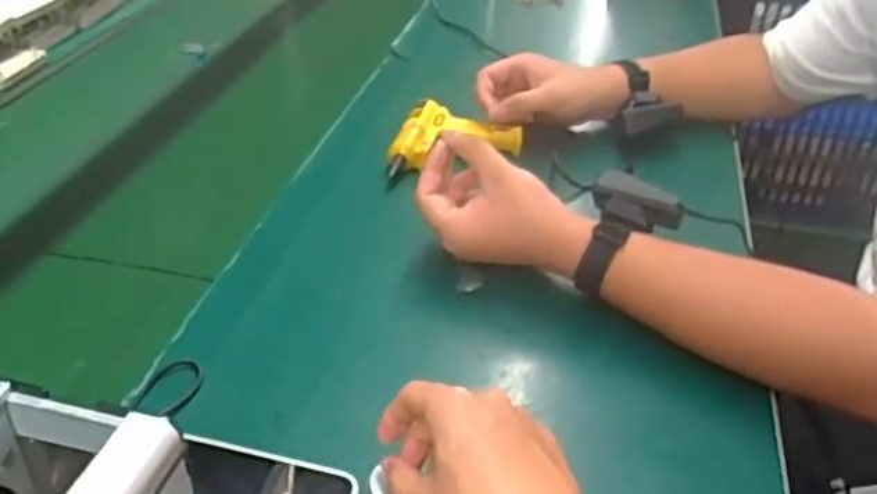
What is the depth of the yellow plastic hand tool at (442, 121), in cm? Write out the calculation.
Edges: (387, 151), (522, 127)
Physical size across the view ≈ 14.3 cm
Apparent size = √((522 - 387)² + (151 - 127)²) = 137 px
Focal length ≈ 790 px
Distance from the camera = focal length × physical size / apparent size = 790 × 14.3 / 137 = 82.5 cm
